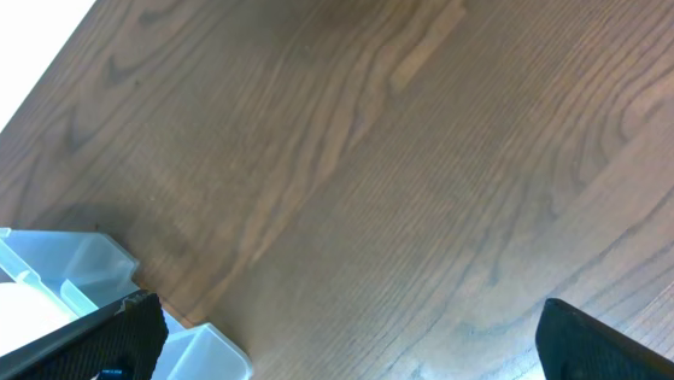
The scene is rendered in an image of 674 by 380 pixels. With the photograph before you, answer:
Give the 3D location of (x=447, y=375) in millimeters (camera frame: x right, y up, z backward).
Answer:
(100, -167, -350)

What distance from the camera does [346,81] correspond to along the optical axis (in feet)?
1.249

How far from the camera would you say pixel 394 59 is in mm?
370

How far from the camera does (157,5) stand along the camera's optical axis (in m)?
0.437

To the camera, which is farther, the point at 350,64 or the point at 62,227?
the point at 62,227

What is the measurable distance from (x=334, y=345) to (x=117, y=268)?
9.55 inches

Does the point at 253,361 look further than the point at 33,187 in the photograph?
No

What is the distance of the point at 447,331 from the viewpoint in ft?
1.153

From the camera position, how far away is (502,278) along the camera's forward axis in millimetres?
341

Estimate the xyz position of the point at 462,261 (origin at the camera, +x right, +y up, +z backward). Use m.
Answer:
(0.113, -0.064, -0.350)

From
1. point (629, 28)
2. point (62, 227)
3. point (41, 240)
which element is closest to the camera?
point (629, 28)

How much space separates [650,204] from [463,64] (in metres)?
0.195

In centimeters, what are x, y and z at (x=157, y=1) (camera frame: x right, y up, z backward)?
(-20.1, 21.1, -43.7)

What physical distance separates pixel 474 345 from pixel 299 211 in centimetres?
20.2

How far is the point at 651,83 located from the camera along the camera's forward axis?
31.7 centimetres

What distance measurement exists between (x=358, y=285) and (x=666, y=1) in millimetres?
359

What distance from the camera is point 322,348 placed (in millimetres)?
379

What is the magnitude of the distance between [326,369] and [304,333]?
40 mm

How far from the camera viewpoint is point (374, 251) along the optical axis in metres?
0.369

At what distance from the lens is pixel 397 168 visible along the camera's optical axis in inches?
14.43

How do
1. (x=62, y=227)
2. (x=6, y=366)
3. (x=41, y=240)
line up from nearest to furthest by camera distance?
(x=6, y=366)
(x=41, y=240)
(x=62, y=227)

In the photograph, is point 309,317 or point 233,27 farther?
point 233,27
